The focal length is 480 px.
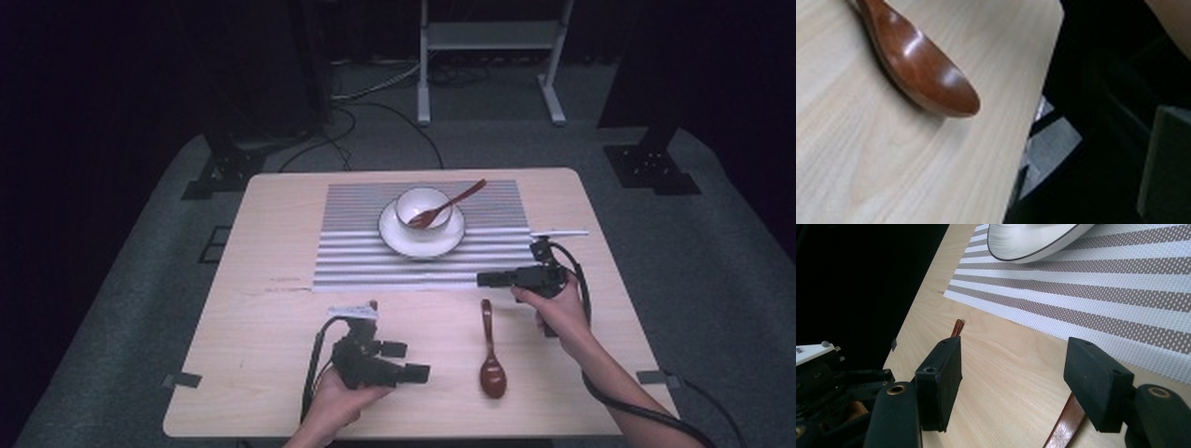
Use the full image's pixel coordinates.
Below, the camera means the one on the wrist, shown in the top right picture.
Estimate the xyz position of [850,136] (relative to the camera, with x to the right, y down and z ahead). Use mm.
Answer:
(-57, 10, 186)

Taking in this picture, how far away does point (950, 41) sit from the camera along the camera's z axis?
0.932 ft

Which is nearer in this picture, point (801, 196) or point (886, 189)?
point (801, 196)

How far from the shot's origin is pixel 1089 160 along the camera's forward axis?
17.00 inches

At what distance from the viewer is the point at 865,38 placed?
8.74 inches

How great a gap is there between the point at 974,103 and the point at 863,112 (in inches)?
2.35

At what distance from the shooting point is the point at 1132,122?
1.270 ft

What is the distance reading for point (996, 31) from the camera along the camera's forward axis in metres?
0.338

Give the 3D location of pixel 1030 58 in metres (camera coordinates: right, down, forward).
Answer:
(0.025, -0.039, 0.360)

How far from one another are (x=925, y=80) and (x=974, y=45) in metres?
0.087

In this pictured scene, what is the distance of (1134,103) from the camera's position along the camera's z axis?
403 millimetres

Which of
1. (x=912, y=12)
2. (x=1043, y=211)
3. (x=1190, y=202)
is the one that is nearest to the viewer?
(x=1190, y=202)

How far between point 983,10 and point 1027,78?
5.6 centimetres

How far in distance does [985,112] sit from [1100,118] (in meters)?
0.146

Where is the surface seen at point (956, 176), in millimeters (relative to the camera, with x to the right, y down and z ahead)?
(-18, 30, 229)

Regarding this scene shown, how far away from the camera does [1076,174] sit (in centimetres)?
44.2

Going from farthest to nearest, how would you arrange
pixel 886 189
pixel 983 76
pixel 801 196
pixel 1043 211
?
pixel 1043 211, pixel 983 76, pixel 886 189, pixel 801 196

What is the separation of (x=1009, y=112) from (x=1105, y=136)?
0.469 feet

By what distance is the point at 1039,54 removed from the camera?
14.82 inches

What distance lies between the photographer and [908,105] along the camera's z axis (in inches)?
8.83

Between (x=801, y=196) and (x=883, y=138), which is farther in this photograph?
(x=883, y=138)

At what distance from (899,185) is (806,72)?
0.060 meters

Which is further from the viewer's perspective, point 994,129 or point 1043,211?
point 1043,211
